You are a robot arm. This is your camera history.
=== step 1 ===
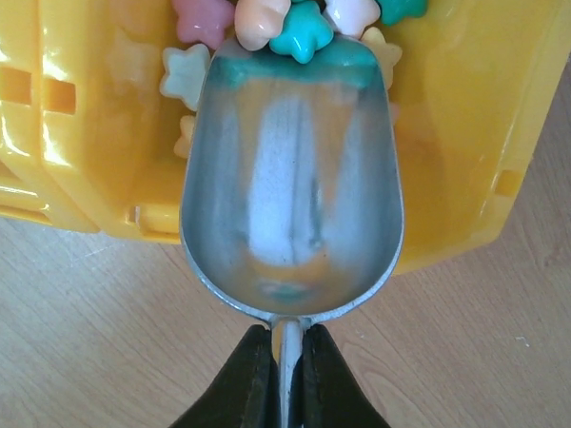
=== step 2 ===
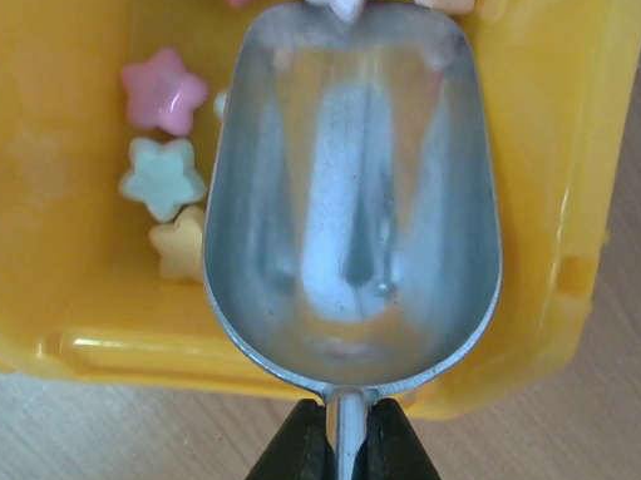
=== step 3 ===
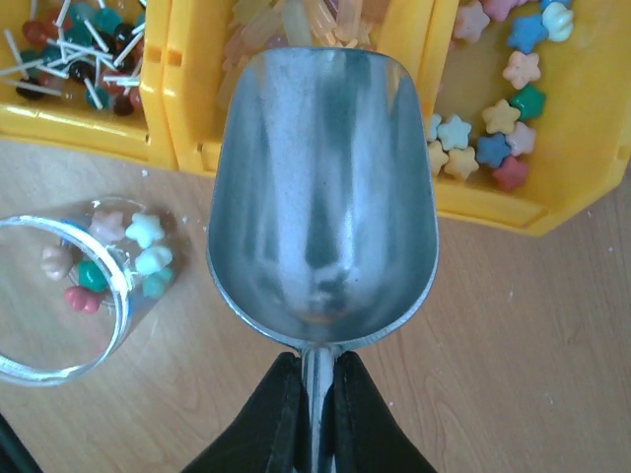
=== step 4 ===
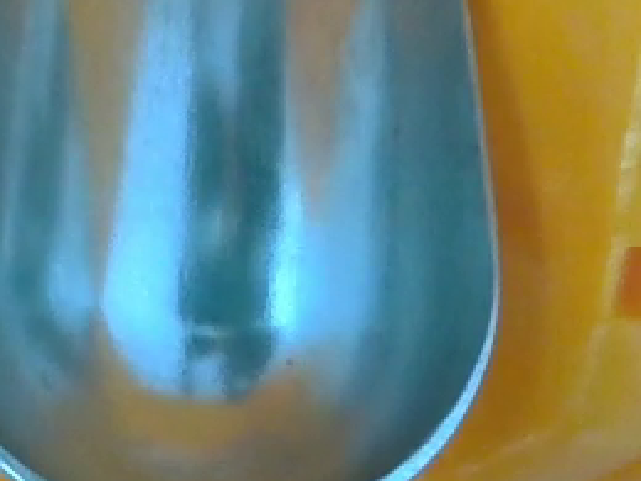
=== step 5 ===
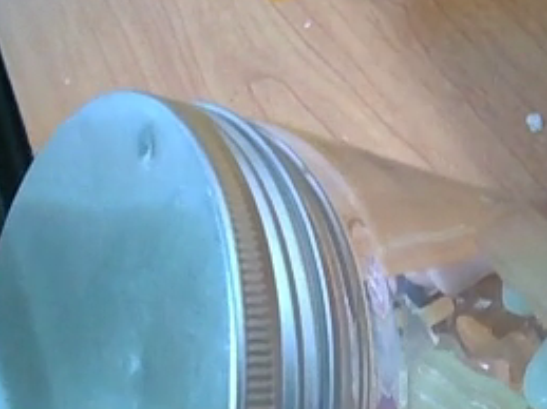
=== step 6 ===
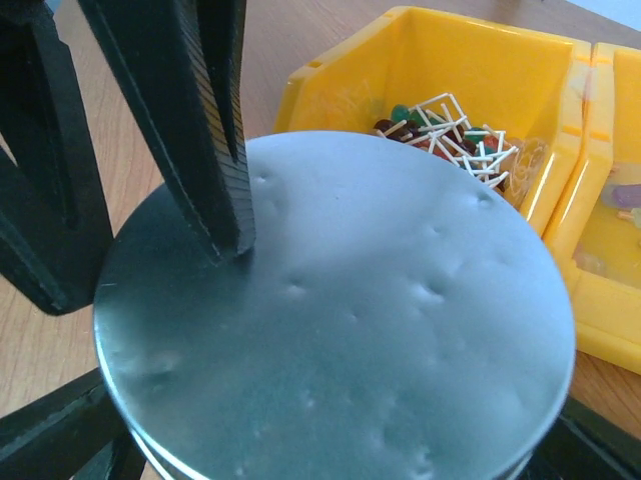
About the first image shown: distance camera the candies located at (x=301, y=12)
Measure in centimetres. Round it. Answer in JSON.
{"estimate_cm": 11}
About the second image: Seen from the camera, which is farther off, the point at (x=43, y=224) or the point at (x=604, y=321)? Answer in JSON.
{"estimate": "point at (x=604, y=321)"}
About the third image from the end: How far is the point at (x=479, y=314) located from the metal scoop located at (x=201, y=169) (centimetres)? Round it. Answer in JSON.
{"estimate_cm": 3}
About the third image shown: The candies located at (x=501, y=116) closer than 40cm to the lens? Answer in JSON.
{"estimate": true}
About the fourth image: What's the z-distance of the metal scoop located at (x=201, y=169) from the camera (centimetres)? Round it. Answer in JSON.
{"estimate_cm": 11}
